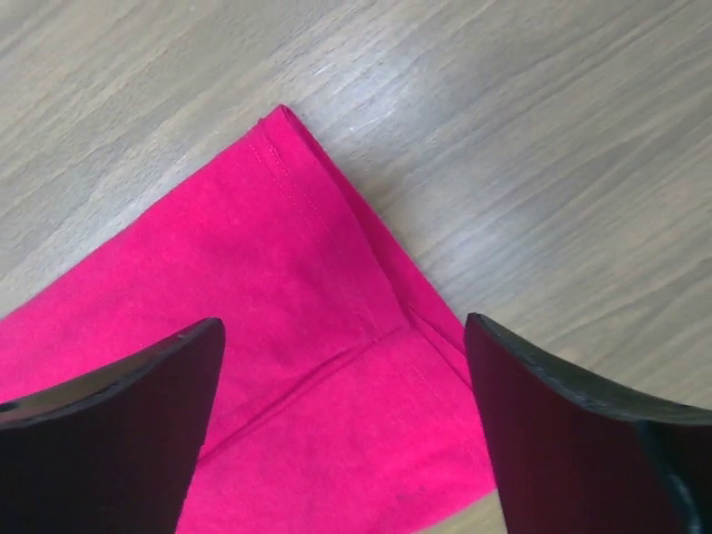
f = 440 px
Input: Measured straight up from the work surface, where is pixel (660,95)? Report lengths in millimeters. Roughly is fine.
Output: About 0 millimeters.
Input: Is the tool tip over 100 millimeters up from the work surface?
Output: No.
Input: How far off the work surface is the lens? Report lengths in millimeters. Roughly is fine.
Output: About 207 millimeters.
